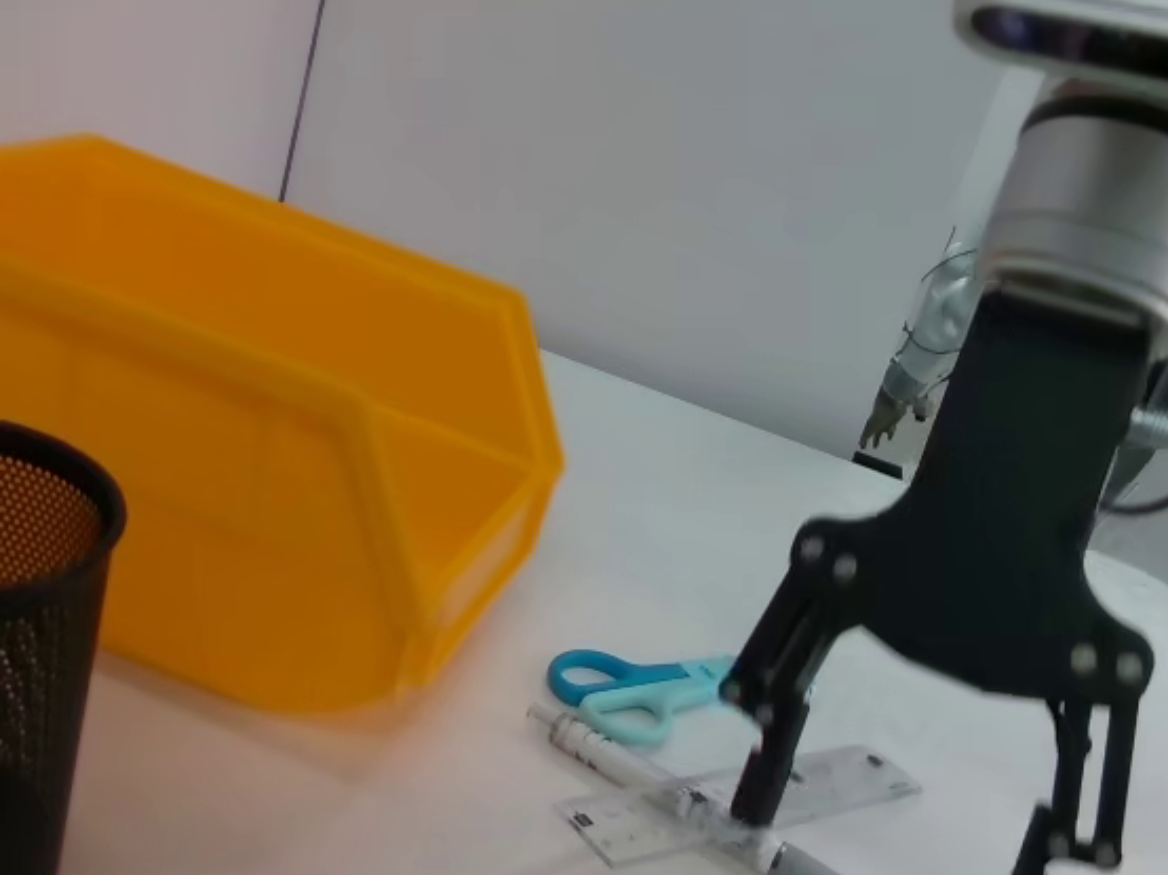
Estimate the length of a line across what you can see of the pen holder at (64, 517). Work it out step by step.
True size ~ 9.5 cm
Edge pixels: (62, 443), (62, 840)
Apparent size = 840 - 443 = 397 px
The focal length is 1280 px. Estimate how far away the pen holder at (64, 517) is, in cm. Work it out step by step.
Distance from the camera = focal length * true size / apparent size = 1280 * 9.5 / 397 = 30.6 cm
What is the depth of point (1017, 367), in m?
0.300
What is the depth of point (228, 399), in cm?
35.9
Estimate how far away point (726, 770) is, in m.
0.443
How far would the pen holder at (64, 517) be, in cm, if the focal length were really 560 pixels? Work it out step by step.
Distance from the camera = focal length * true size / apparent size = 560 * 9.5 / 397 = 13.4 cm
